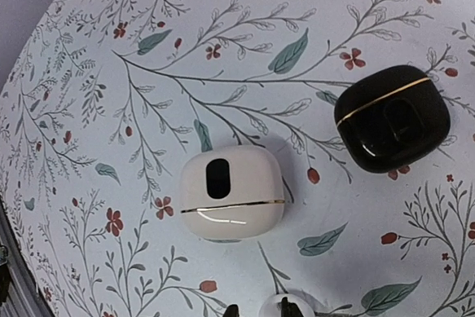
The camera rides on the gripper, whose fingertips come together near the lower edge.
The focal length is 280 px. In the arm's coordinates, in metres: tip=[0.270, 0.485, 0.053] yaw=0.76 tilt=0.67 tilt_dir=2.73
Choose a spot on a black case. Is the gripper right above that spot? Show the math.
Black case: pixel (388, 133)
Spot straight below the gripper: (286, 287)
Offset right in the picture: about 0.052 m
Offset up in the picture: about 0.069 m
Picture right, in the arm's axes = (cos(yaw), sin(yaw)) = (cos(0.76), sin(0.76)) = (0.725, 0.689)
Picture up, in the arm's axes = (-sin(yaw), cos(yaw)) = (-0.689, 0.725)
Move = offset right * picture right + offset up * picture up = 0.052 * (0.725, 0.689) + 0.069 * (-0.689, 0.725) = (-0.010, 0.086) m
Goal = tip + move = (0.270, 0.485) + (-0.010, 0.086) = (0.260, 0.571) m
Distance to move = sqrt((-0.010)^2 + 0.086^2) = 0.087 m
Lined up (within 0.02 m)? 0.087 >= 0.02, so no
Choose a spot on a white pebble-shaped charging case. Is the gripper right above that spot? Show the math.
White pebble-shaped charging case: pixel (232, 188)
Spot straight below the gripper: (286, 287)
Offset right in the picture: about -0.018 m
Offset up in the picture: about 0.050 m
Picture right, in the arm's axes = (cos(yaw), sin(yaw)) = (cos(0.76), sin(0.76)) = (0.725, 0.689)
Picture up, in the arm's axes = (-sin(yaw), cos(yaw)) = (-0.689, 0.725)
Move = offset right * picture right + offset up * picture up = -0.018 * (0.725, 0.689) + 0.050 * (-0.689, 0.725) = (-0.048, 0.024) m
Goal = tip + move = (0.270, 0.485) + (-0.048, 0.024) = (0.222, 0.509) m
Distance to move = sqrt((-0.048)^2 + 0.024^2) = 0.054 m
Lined up (within 0.02 m)? 0.054 >= 0.02, so no
